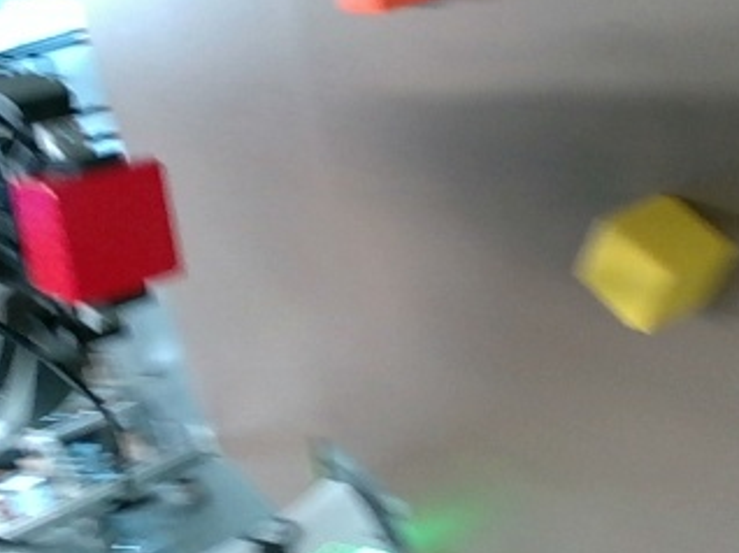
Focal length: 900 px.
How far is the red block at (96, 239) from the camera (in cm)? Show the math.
Physical size ≈ 5.2 cm
Opposite edges: (85, 170), (107, 301)
Size in pixels = √((107 − 85)² + (301 − 170)²) = 133 px
Depth = focal length × physical size / size in pixels = 900 × 5.2 / 133 = 35.2 cm
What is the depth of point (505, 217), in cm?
65.8
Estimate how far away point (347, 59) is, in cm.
78.2
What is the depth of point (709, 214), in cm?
49.1
